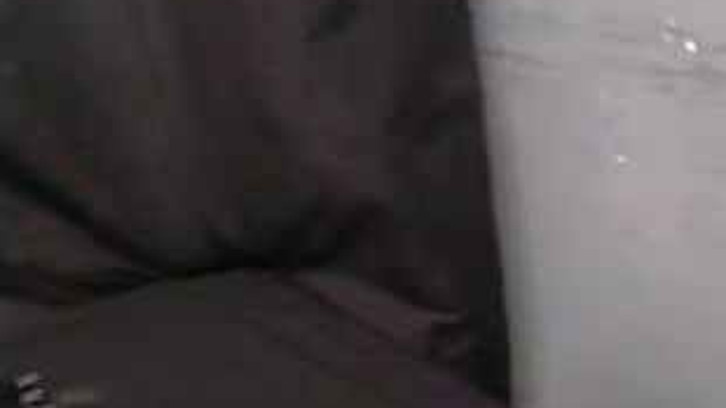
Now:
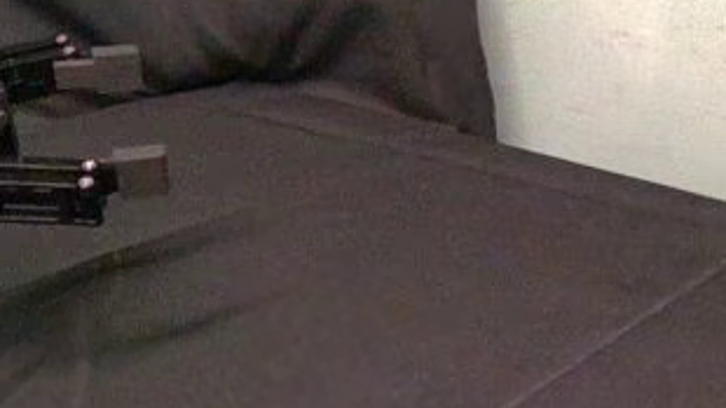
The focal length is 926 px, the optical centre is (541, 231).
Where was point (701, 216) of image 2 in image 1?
out of view
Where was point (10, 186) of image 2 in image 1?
out of view
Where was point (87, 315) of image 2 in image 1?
out of view
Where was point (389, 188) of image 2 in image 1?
out of view
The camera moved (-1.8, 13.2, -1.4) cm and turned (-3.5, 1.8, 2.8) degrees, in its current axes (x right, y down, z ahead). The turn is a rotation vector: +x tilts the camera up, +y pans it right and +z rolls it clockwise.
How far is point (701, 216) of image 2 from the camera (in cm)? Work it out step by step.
Same point in image 1: out of view, so can't triangulate
Depth by eye ≈ 48.4 cm
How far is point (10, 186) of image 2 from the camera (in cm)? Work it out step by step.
Same point in image 1: out of view, so can't triangulate
Depth by eye ≈ 32.4 cm
